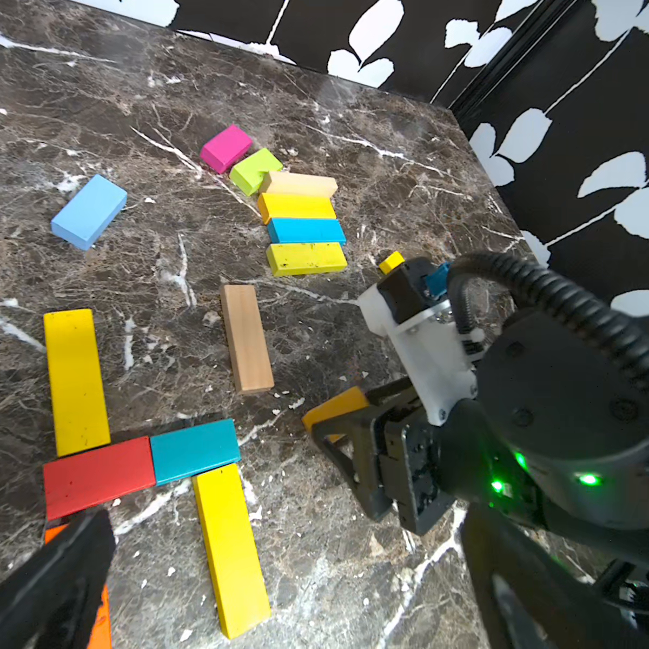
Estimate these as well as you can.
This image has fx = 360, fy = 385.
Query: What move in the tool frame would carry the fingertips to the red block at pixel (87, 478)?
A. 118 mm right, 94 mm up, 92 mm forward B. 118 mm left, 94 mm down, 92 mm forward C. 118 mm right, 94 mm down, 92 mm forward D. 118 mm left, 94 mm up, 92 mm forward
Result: B
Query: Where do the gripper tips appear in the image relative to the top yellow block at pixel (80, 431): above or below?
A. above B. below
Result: B
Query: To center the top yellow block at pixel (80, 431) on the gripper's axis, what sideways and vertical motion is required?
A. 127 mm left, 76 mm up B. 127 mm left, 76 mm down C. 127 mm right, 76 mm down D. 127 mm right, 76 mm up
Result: B
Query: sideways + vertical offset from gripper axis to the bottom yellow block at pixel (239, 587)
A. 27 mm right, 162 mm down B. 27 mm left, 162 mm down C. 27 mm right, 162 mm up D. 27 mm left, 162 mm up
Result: B
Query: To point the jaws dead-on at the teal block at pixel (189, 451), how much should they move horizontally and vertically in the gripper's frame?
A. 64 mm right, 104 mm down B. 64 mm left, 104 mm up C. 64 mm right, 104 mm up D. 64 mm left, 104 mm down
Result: D
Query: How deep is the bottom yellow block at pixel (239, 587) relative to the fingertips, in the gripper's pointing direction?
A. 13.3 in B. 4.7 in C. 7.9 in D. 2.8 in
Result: D
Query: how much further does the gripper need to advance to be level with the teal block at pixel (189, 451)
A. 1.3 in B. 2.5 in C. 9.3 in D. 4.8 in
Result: D
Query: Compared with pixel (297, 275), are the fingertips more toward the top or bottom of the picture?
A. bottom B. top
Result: A
